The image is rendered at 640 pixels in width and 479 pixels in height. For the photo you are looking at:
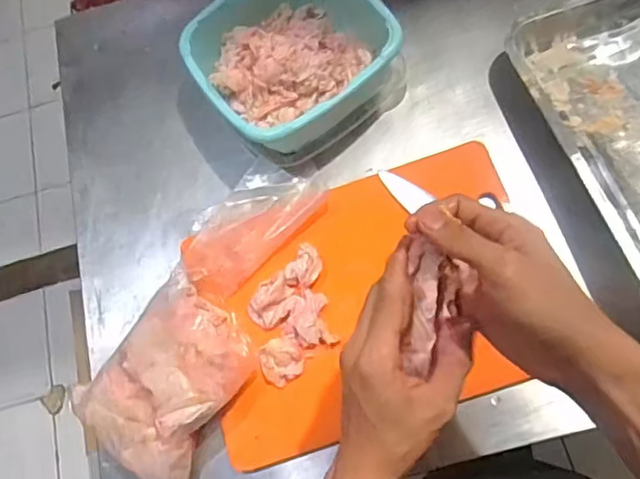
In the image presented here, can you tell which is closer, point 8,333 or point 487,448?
point 487,448

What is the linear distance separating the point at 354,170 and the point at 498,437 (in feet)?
1.02

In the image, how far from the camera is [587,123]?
60.4 cm

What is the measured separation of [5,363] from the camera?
1.65 meters

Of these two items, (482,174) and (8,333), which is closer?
(482,174)

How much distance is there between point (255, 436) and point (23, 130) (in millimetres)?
1631

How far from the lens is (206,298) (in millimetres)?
576

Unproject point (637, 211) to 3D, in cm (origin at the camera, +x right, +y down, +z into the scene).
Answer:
(32.5, -2.9, 57.0)

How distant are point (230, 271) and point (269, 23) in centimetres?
30.6

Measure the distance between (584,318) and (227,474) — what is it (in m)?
0.39

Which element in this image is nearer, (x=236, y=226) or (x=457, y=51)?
(x=236, y=226)

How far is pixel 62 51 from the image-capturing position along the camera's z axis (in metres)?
0.73

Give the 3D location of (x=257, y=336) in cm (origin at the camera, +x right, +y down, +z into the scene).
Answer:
(-6.5, 10.0, 57.4)

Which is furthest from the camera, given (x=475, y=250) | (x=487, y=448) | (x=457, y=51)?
(x=457, y=51)

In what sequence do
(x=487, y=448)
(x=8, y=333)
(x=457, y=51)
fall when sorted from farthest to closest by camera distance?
(x=8, y=333) → (x=457, y=51) → (x=487, y=448)

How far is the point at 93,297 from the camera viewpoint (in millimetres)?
624

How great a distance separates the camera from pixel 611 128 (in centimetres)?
60.1

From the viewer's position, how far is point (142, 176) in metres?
0.66

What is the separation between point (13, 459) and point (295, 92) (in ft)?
4.41

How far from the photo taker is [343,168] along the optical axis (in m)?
0.63

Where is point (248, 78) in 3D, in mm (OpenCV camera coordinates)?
(-81, -182, 619)

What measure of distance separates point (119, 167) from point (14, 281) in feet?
4.07

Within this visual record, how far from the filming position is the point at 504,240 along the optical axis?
0.35 m
